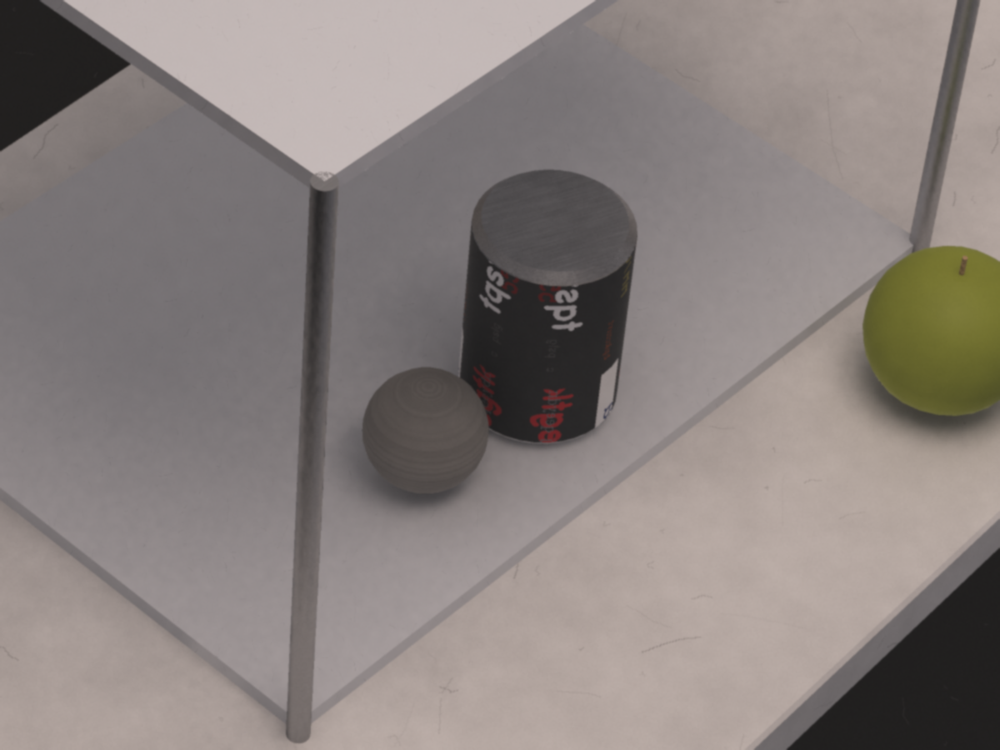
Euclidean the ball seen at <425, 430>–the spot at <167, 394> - 14 centimetres
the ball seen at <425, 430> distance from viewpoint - 167 centimetres
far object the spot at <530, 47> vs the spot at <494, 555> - the spot at <494, 555>
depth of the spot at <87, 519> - 169 centimetres
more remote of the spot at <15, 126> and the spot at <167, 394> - the spot at <15, 126>
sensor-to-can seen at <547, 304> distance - 167 centimetres
